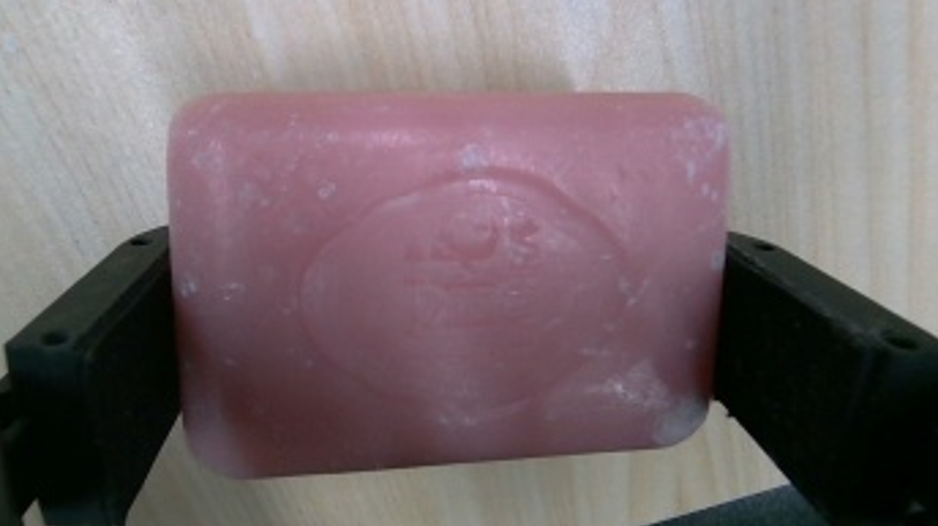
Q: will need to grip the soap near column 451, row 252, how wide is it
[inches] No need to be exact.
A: Around 2 inches.
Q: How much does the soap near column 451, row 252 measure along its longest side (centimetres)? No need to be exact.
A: Around 7 centimetres.
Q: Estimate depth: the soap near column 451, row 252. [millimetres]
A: Around 75 millimetres.
